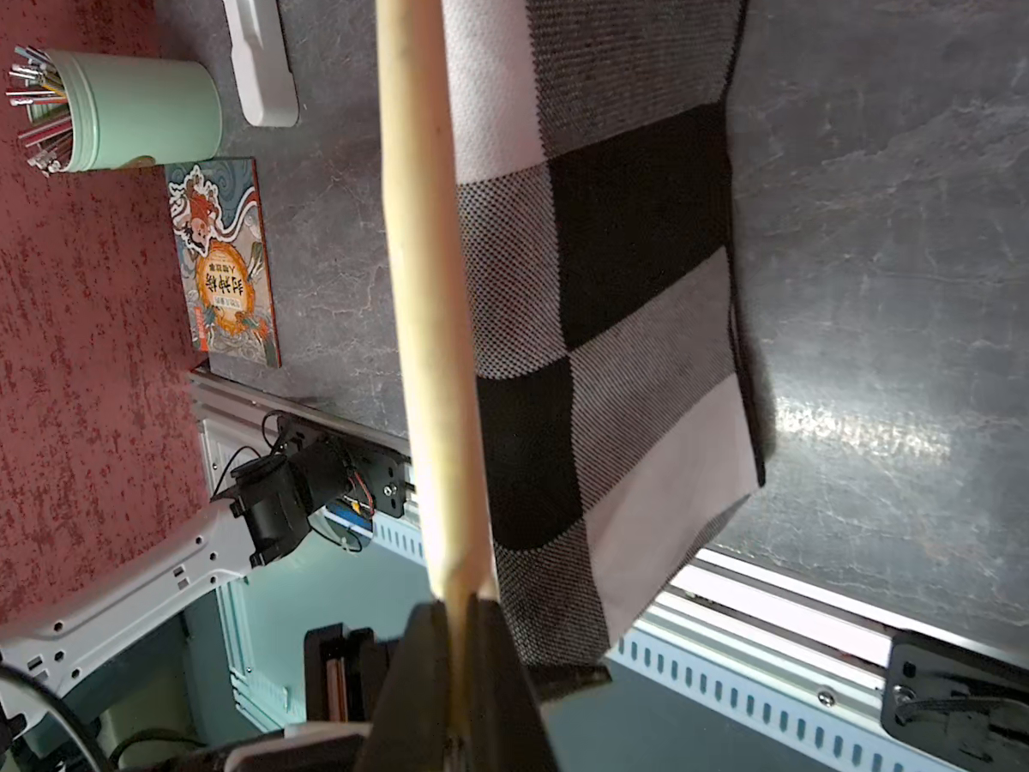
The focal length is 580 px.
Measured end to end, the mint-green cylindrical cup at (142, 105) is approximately 14.9 cm.
